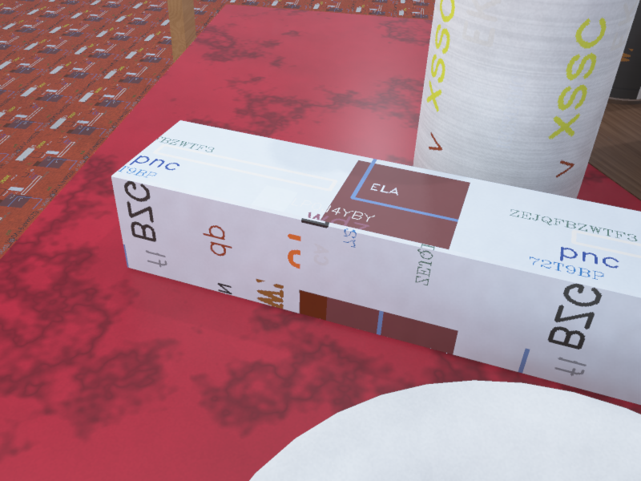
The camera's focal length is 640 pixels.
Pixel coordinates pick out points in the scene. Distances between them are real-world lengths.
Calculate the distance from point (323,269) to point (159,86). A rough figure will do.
Just about 0.21 m.
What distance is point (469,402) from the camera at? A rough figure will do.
I'd estimate 0.17 m.
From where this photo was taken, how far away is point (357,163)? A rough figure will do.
Estimated at 0.22 m.
